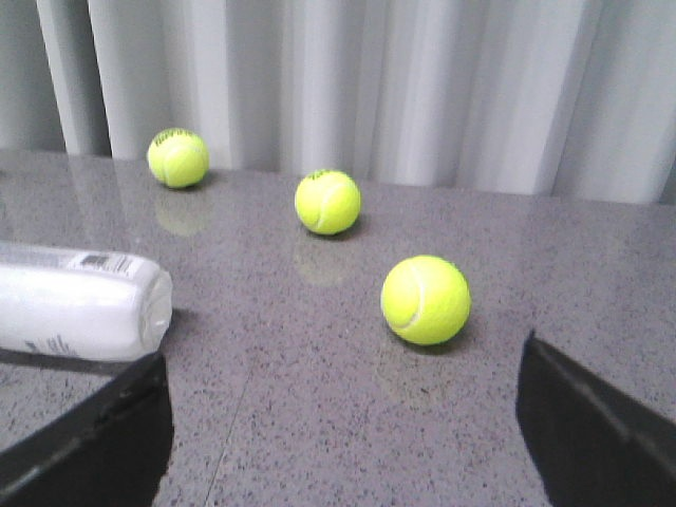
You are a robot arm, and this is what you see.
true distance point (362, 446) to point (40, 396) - 209 mm
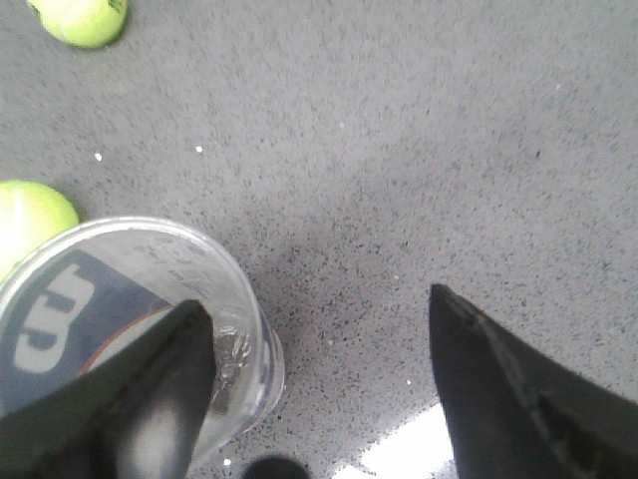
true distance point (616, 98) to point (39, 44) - 473 mm
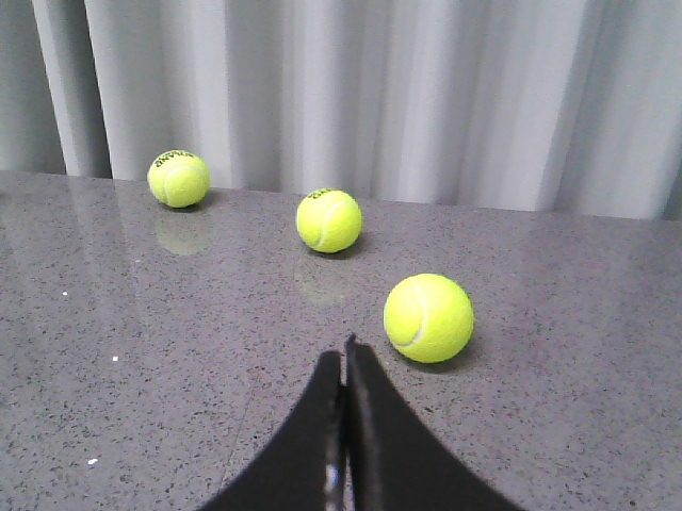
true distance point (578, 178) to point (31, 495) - 659 mm
